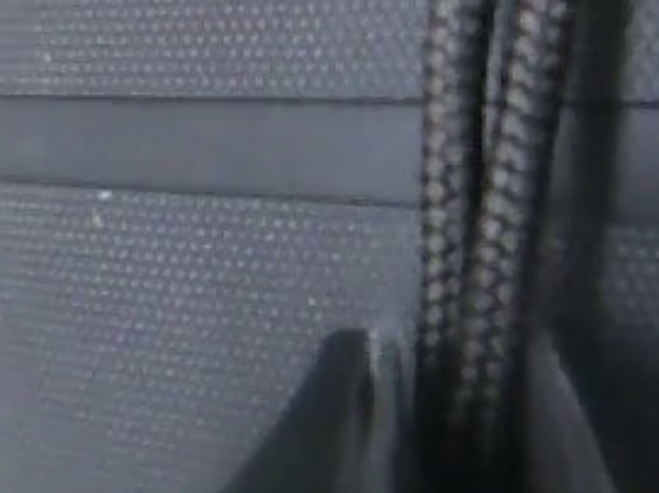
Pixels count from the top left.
Input: camera to the case located at <171, 20> distance pls
Use a full sentence.
Output: From the viewpoint of this photo, the case located at <171, 20> is 6.0 inches away.
Input: camera to pixel <380, 37> distance pls
Use a full sentence.
Output: From the viewpoint of this photo, pixel <380, 37> is 5.3 inches away.
Input: camera to pixel <424, 98> distance pls
Use a full sentence.
Output: From the viewpoint of this photo, pixel <424, 98> is 4.7 inches away.
Input: camera to pixel <521, 231> distance pls
Use a full sentence.
Output: From the viewpoint of this photo, pixel <521, 231> is 4.4 inches away.
Input: camera to pixel <460, 304> distance pls
Use a full sentence.
Output: From the viewpoint of this photo, pixel <460, 304> is 4.5 inches away.
Input: camera to pixel <434, 180> distance pls
Use a full sentence.
Output: From the viewpoint of this photo, pixel <434, 180> is 4.6 inches away.
Input: What's the distance from my viewpoint to pixel <49, 423>? Use a full sentence.
Output: Pixel <49, 423> is at a depth of 6.7 inches.
